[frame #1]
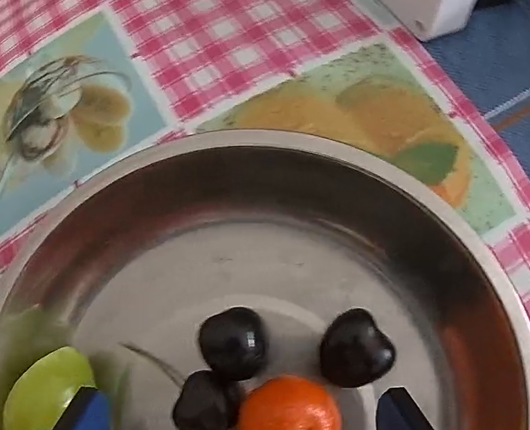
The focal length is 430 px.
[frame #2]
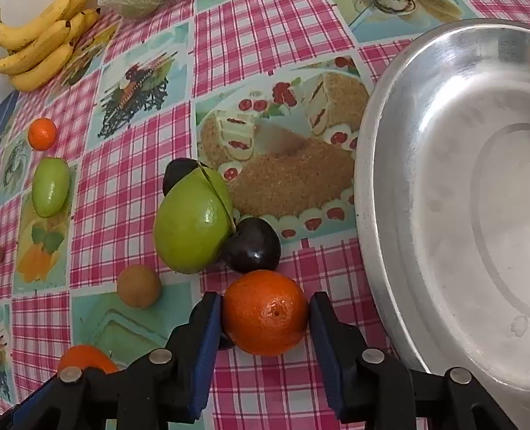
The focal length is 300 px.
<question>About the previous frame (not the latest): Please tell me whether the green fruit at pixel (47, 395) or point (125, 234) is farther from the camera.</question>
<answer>Point (125, 234).</answer>
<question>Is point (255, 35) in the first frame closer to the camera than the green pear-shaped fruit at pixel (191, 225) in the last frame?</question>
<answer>Nope.</answer>
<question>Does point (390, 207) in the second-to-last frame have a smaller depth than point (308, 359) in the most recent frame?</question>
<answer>Nope.</answer>
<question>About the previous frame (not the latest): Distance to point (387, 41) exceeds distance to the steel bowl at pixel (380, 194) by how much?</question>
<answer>Approx. 2.3 in.</answer>
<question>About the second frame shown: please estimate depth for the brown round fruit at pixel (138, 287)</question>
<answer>Approx. 5.9 in.</answer>
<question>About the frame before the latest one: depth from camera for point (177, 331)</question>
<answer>Approx. 6.9 in.</answer>
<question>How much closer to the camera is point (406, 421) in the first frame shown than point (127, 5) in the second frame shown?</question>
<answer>6.7 in.</answer>
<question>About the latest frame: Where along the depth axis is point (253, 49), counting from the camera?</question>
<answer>Approx. 8.1 in.</answer>
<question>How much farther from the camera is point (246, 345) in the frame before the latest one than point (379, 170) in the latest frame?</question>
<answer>1.2 in.</answer>
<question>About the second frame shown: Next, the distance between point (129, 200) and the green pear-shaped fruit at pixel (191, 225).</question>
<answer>Approx. 3.6 in.</answer>
